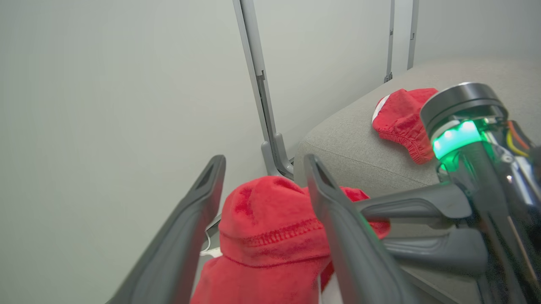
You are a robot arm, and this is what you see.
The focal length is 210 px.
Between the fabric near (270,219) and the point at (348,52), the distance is 1171 mm.
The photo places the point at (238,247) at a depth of 109 mm.
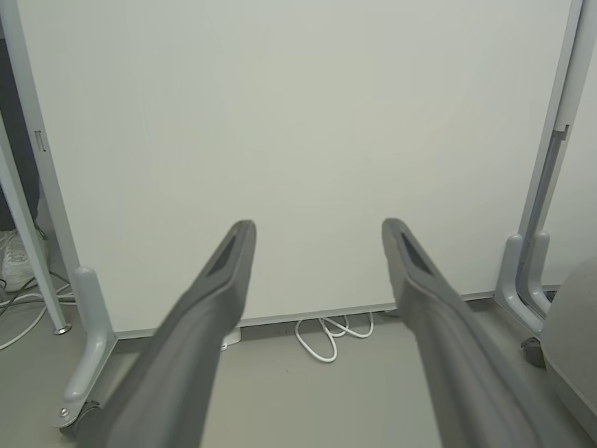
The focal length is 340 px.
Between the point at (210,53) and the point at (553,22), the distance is 649 mm.
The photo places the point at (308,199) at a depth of 683 mm.
